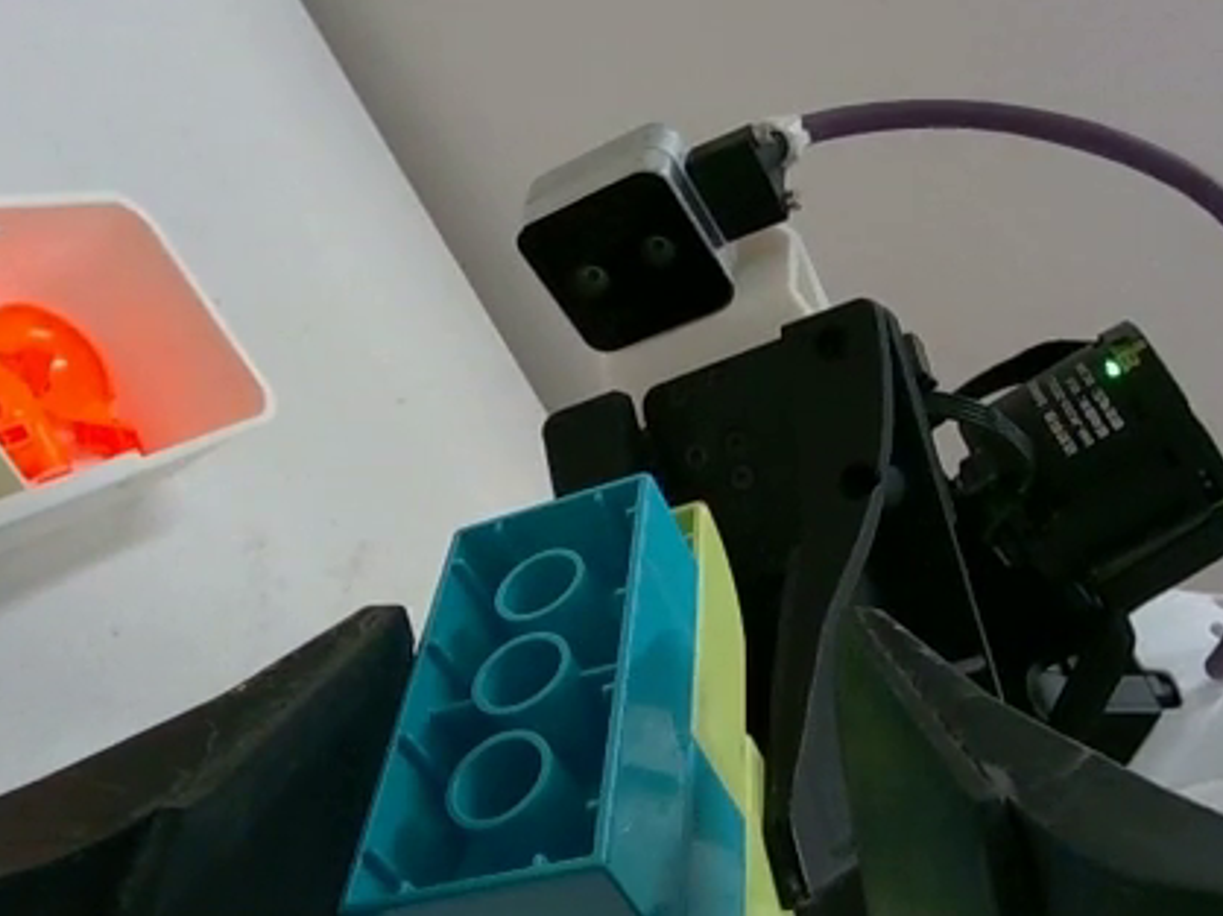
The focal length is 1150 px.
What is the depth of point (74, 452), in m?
0.40
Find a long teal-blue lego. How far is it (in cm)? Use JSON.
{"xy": [548, 856], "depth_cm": 12.1}
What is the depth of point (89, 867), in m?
0.07
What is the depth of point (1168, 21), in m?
0.70
